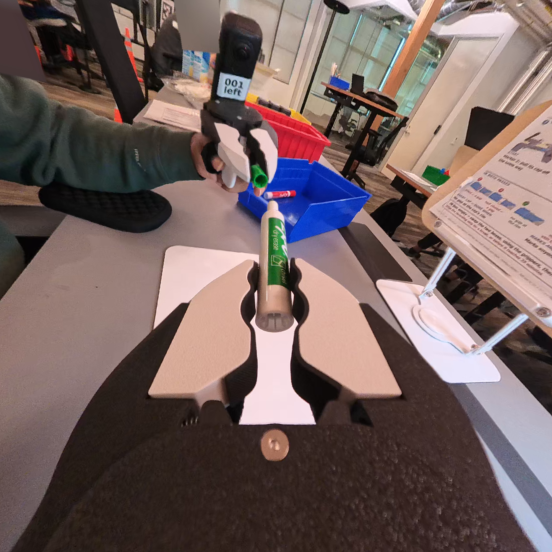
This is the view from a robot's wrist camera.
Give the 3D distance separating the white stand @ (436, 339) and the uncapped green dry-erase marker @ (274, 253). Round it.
~44 cm
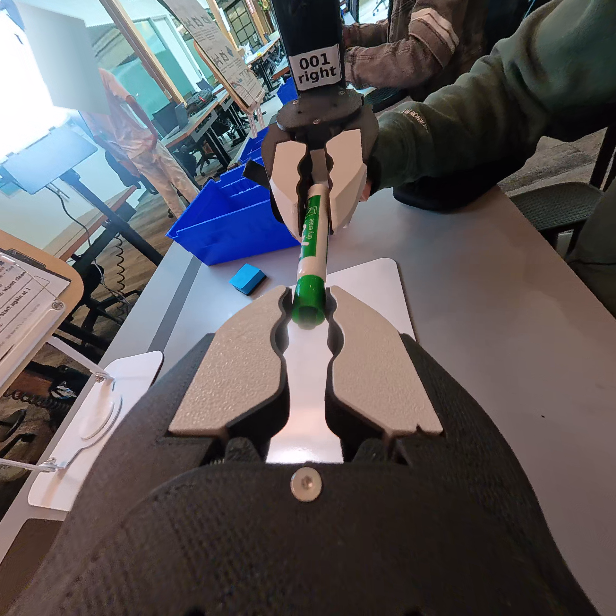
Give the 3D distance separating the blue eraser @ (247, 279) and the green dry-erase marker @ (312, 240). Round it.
~30 cm
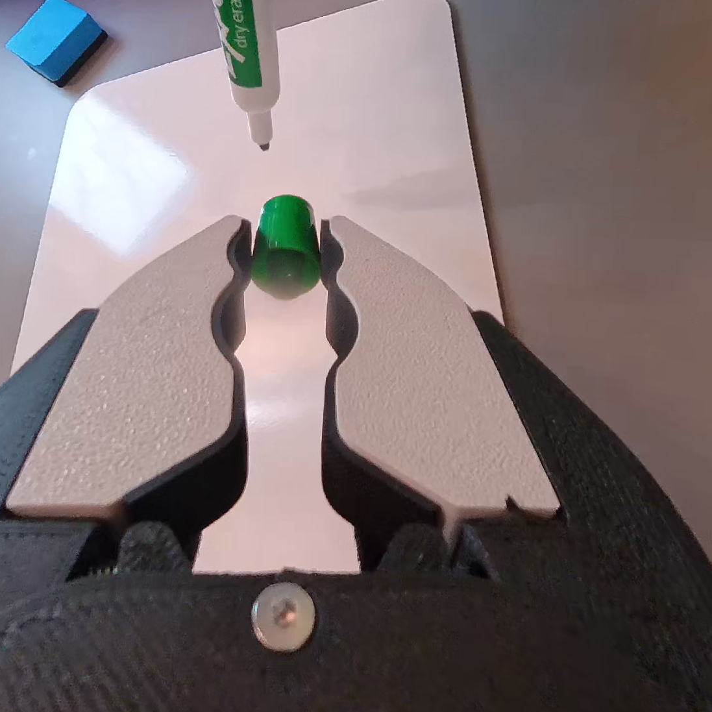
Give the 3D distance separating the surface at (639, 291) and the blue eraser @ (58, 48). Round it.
~34 cm
